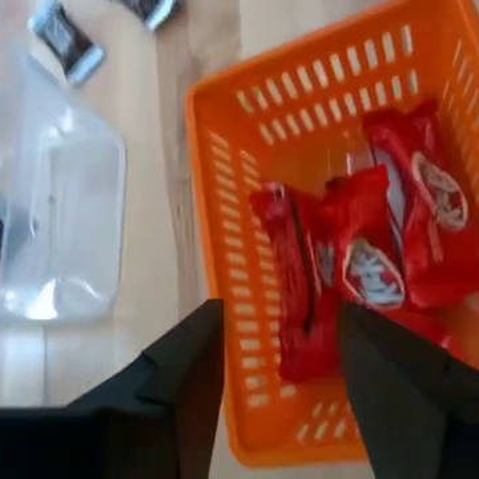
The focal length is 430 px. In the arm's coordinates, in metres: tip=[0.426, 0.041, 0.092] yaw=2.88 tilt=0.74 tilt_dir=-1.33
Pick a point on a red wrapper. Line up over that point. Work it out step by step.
Red wrapper: at (445, 241)
Where the gripper would land: (354, 340)
Error right in the picture ~ 0.042 m
Error up in the picture ~ 0.035 m
Picture right, in the arm's axes = (cos(yaw), sin(yaw)) = (cos(2.88), sin(2.88)) = (-0.966, 0.259)
Picture up, in the arm's axes = (-sin(yaw), cos(yaw)) = (-0.259, -0.966)
Move = error right * picture right + error up * picture up = 0.042 * (-0.966, 0.259) + 0.035 * (-0.259, -0.966) = (-0.050, -0.023) m
Goal = tip + move = (0.426, 0.041) + (-0.050, -0.023) = (0.376, 0.018) m
Length of the move = sqrt((-0.050)**2 + (-0.023)**2) = 0.055 m
Lined up before the move (within 0.02 m)? 0.055 >= 0.02, so no
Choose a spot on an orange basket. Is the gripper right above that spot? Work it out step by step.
Orange basket: at (276, 111)
Where the gripper would land: (354, 340)
Error right in the picture ~ -0.021 m
Error up in the picture ~ 0.103 m
Picture right, in the arm's axes = (cos(yaw), sin(yaw)) = (cos(2.88), sin(2.88)) = (-0.966, 0.259)
Picture up, in the arm's axes = (-sin(yaw), cos(yaw)) = (-0.259, -0.966)
Move = error right * picture right + error up * picture up = -0.021 * (-0.966, 0.259) + 0.103 * (-0.259, -0.966) = (-0.006, -0.105) m
Goal = tip + move = (0.426, 0.041) + (-0.006, -0.105) = (0.420, -0.064) m
Length of the move = sqrt((-0.006)**2 + (-0.105)**2) = 0.105 m
Lined up (within 0.02 m)? 0.105 >= 0.02, so no
